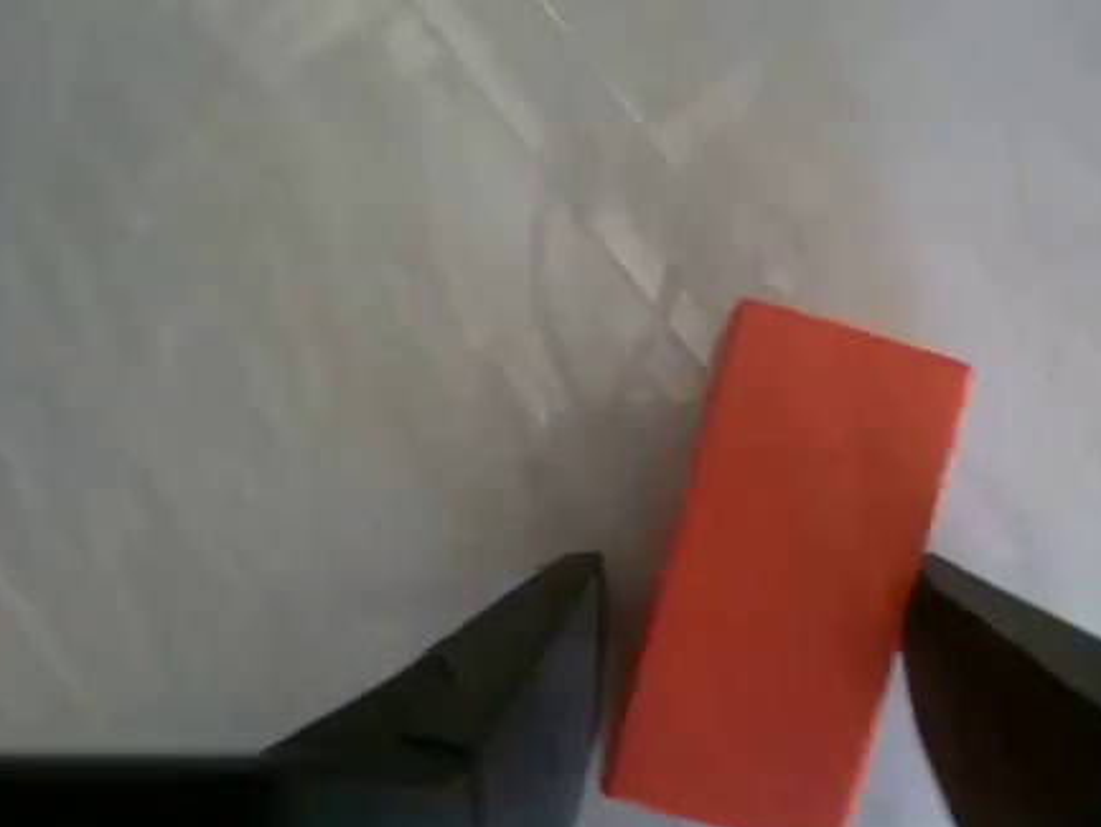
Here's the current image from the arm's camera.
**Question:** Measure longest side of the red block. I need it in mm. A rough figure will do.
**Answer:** Approximately 59 mm.

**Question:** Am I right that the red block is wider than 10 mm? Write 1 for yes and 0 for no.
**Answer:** 1

